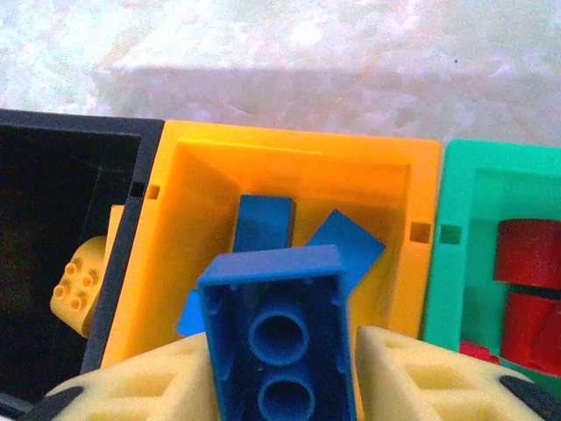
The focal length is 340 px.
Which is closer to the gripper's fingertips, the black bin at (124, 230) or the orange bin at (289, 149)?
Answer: The orange bin.
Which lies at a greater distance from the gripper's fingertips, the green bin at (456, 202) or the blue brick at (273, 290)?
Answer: The green bin.
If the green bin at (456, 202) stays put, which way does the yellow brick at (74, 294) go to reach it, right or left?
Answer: Right.
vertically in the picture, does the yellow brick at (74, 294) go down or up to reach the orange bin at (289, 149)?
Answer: Up.
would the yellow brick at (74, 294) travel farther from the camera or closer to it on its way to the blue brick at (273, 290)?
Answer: Closer.
